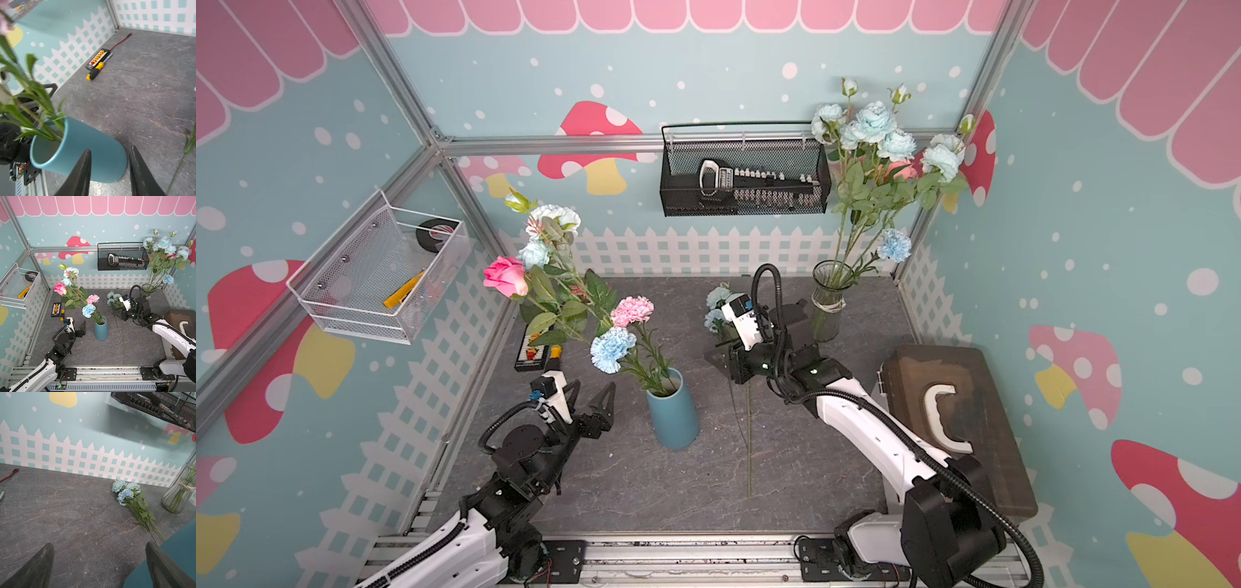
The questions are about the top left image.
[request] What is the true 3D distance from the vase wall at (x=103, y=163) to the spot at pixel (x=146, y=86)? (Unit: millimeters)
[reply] 279 mm
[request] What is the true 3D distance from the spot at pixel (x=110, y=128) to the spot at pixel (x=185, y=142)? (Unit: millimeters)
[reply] 206 mm
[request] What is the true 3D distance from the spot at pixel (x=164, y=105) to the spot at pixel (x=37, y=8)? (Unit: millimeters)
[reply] 660 mm
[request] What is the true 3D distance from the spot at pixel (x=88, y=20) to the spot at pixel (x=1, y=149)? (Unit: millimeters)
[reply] 690 mm
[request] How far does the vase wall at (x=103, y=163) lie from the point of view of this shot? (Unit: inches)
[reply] 8.0 in
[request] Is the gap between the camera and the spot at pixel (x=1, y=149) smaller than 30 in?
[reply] Yep
